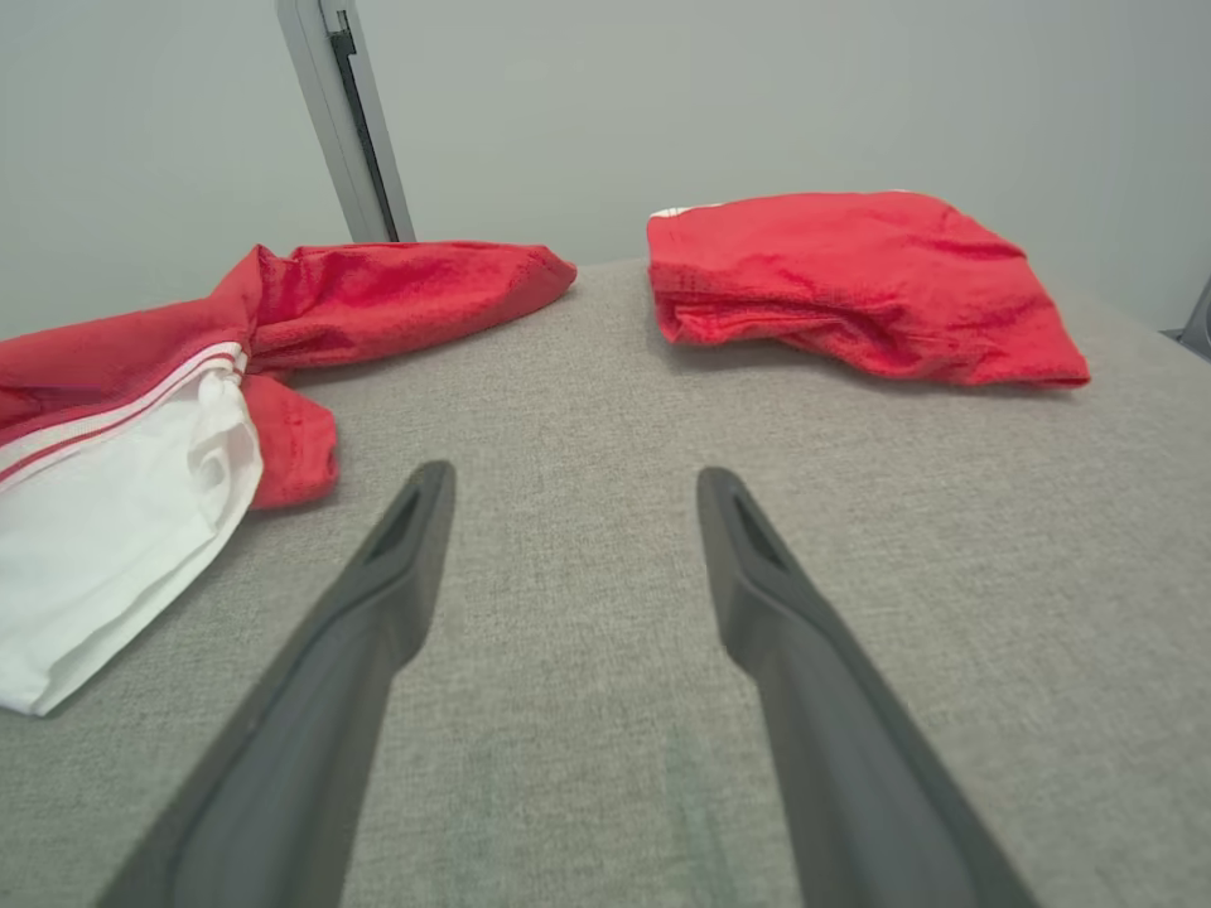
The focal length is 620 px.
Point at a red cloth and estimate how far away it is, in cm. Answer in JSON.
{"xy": [857, 275], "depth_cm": 24.4}
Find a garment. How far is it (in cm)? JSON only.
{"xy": [22, 481], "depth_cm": 22.3}
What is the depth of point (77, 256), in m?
0.638
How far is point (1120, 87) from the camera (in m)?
0.609
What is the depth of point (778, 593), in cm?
8.0
